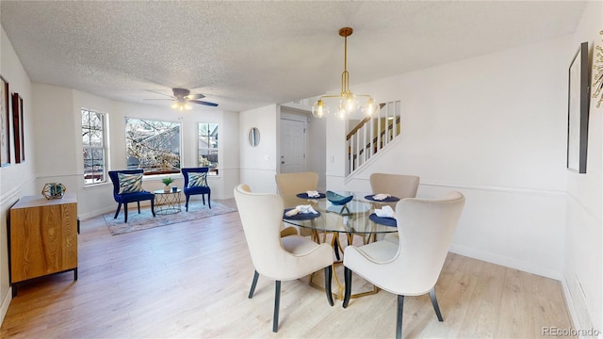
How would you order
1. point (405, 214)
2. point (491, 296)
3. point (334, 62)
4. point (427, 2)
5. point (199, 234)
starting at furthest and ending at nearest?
1. point (199, 234)
2. point (334, 62)
3. point (491, 296)
4. point (427, 2)
5. point (405, 214)

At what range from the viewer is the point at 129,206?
5211 millimetres

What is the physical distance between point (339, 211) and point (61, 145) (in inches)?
188

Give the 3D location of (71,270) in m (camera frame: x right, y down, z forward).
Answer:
(-2.20, 0.97, 2.34)

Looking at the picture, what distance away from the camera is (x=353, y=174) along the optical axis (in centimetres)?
404

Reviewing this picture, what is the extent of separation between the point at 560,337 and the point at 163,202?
20.7ft

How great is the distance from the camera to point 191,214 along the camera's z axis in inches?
186

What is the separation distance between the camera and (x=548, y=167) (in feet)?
7.96

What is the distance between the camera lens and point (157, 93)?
4.33 metres

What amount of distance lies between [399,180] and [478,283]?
1.22 metres

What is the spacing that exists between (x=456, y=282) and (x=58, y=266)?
3677 millimetres

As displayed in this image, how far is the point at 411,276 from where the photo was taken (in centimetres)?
150

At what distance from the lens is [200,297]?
2072mm

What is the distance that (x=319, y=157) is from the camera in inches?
278

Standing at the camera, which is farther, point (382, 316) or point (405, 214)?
point (382, 316)

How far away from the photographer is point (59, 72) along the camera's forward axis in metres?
3.29

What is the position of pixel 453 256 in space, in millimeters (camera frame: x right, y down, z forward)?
(1817, 1041, 2924)

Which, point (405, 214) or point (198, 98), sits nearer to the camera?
point (405, 214)

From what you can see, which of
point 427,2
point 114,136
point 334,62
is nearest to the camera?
point 427,2

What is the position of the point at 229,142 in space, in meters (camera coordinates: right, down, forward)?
(-1.88, -0.70, 6.38)

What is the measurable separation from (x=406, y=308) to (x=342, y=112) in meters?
1.78

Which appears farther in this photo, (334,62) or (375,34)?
(334,62)

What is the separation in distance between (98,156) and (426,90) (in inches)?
232
